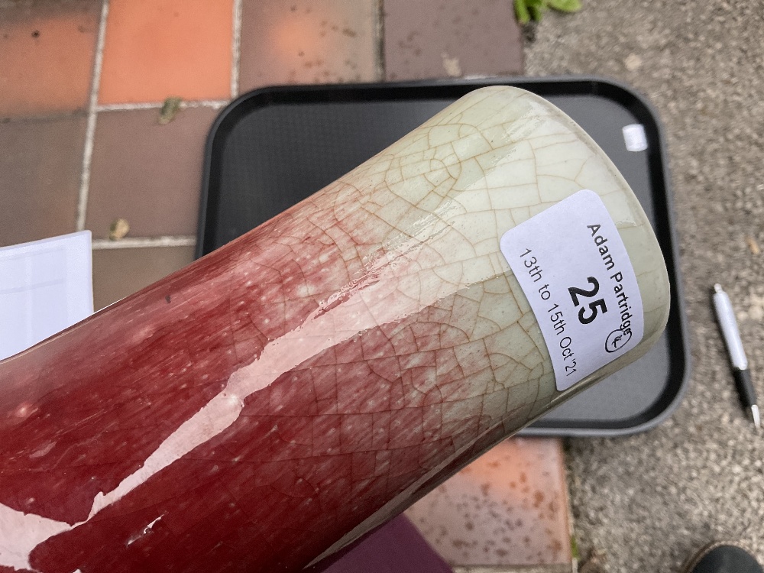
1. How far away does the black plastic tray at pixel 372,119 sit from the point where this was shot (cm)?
61.4
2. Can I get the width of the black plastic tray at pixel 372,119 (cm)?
43.2
